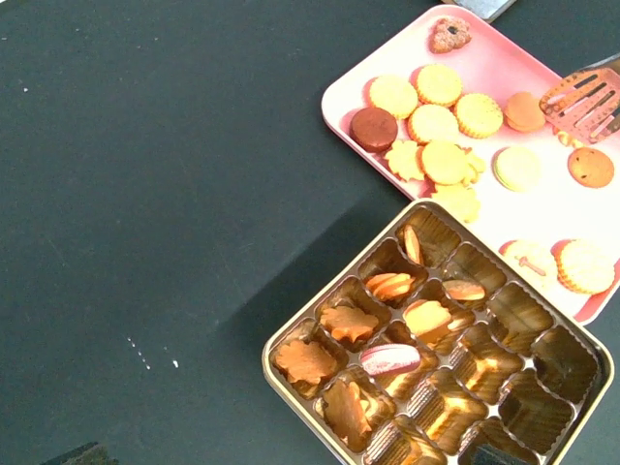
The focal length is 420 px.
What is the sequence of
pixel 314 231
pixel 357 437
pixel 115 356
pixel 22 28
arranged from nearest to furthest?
pixel 357 437
pixel 115 356
pixel 314 231
pixel 22 28

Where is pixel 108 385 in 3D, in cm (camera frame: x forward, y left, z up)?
(30.6, 15.1, -11.4)

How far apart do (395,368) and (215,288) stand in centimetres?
15.2

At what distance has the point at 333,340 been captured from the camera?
0.952 feet

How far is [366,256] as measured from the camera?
30.6 cm

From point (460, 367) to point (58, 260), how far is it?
0.326 m

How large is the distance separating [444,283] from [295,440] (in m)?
0.162

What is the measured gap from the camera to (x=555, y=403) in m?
0.290

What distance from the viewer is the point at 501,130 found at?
422 mm

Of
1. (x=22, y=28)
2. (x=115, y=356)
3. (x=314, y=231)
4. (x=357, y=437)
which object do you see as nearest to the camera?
(x=357, y=437)

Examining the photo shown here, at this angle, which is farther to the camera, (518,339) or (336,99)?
(336,99)

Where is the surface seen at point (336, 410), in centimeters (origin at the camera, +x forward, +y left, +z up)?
(27.5, -1.7, -11.6)

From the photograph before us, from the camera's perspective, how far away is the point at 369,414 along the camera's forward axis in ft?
0.915

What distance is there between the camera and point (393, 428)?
0.911 feet

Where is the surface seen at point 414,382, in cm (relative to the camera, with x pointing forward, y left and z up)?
(29.2, -7.1, -10.3)

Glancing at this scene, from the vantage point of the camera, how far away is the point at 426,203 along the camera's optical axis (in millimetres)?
328

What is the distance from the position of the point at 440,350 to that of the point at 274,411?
13.0cm

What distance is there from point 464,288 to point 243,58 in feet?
0.993

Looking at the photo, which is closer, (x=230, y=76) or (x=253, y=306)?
(x=253, y=306)

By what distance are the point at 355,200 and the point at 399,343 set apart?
0.452 feet

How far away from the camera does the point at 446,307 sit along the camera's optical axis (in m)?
0.314

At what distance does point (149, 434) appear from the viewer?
0.298 m
